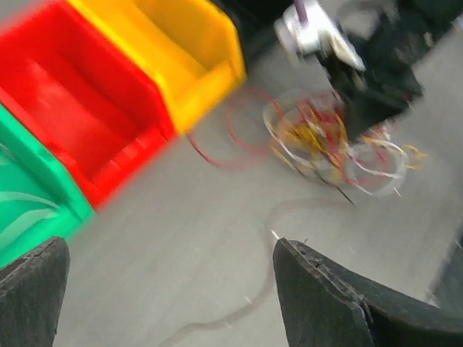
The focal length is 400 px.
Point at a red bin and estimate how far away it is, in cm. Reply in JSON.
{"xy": [79, 94], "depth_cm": 45.3}
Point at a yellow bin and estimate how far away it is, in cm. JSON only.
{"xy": [166, 26], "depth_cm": 49.5}
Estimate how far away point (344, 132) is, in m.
0.475
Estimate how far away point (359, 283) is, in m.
0.098
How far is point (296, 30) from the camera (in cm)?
36.5
